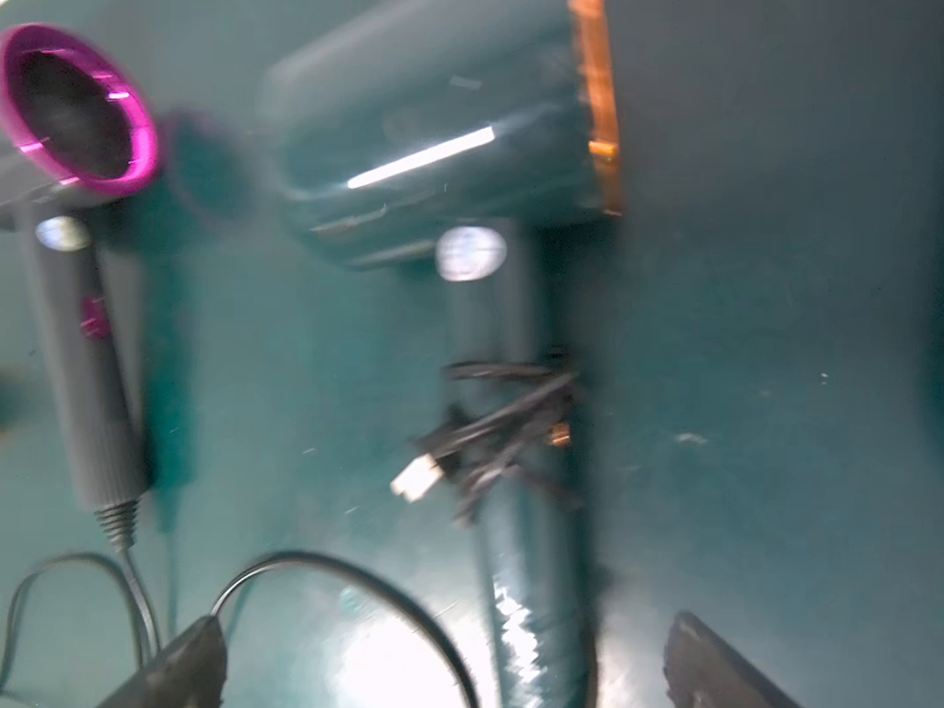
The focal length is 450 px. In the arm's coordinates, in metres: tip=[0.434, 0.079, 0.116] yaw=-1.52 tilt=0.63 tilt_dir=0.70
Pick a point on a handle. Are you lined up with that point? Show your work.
Handle: at (533, 620)
Where the gripper would land if lowered vertically: (516, 551)
Error right in the image: about 0.005 m
Error up in the image: about -0.022 m
Image right, in the arm's axes = (cos(yaw), sin(yaw)) = (cos(-1.52), sin(-1.52)) = (0.051, -0.999)
Image up, in the arm's axes = (-sin(yaw), cos(yaw)) = (0.999, 0.051)
Move = error right * image right + error up * image up = 0.005 * (0.051, -0.999) + (-0.022) * (0.999, 0.051) = (-0.022, -0.006) m
New position = tip + move = (0.434, 0.079) + (-0.022, -0.006) = (0.412, 0.073) m
Distance to move = sqrt((-0.022)^2 + (-0.006)^2) = 0.023 m
Lined up (within 0.02 m)? 0.023 >= 0.02, so no
